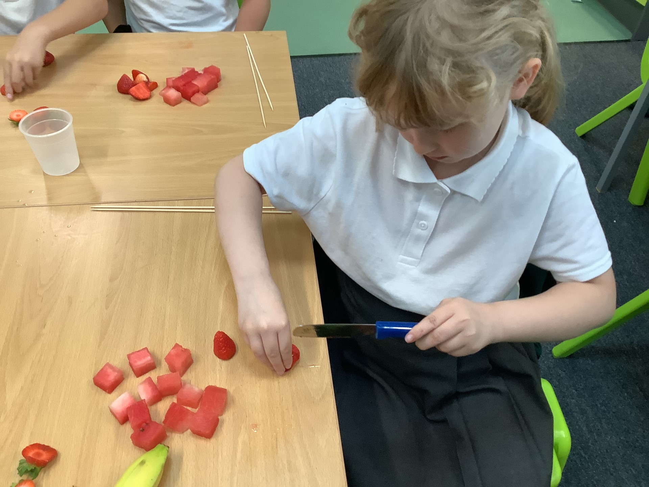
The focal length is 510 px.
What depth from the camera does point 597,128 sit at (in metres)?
2.35

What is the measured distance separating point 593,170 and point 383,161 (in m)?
1.72

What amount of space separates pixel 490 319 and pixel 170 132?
73 cm

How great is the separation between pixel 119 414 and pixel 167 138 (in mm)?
601

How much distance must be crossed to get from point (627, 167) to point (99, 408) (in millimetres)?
2261

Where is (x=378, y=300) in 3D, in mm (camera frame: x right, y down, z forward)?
(96, 101, 899)

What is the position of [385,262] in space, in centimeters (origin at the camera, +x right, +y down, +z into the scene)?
(10, 3, 84)

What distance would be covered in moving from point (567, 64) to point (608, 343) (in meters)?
1.78

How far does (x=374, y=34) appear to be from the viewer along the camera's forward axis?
594mm

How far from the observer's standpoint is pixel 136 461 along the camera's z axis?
0.59m

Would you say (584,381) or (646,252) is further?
(646,252)

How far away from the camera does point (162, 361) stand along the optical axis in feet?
2.29

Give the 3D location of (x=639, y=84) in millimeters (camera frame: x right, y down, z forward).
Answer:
(1584, -800, 2562)

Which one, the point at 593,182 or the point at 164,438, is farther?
the point at 593,182

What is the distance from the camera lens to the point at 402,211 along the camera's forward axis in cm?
81

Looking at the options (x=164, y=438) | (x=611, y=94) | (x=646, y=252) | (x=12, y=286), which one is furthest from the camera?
(x=611, y=94)

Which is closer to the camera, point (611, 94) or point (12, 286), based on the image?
point (12, 286)

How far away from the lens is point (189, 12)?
1.57m

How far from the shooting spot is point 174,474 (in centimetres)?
59

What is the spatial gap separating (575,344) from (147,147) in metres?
1.28

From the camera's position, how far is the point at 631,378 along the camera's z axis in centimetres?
150

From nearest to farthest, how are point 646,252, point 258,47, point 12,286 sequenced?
1. point 12,286
2. point 258,47
3. point 646,252

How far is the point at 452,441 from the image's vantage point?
2.70ft
